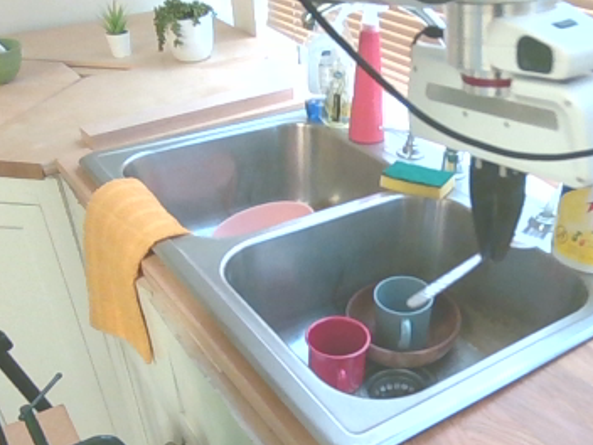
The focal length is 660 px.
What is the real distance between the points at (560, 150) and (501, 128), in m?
0.059
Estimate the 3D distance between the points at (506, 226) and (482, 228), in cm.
2.3
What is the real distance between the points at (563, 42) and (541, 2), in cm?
4.6
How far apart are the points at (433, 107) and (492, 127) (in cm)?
7.1
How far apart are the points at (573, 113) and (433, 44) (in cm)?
16.4
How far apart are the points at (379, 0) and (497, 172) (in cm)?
17.7
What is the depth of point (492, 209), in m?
0.578
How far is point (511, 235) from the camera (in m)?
0.598
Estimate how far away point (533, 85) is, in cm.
46.8
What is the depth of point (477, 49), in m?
0.479
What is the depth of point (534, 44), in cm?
44.6
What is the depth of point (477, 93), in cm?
53.1
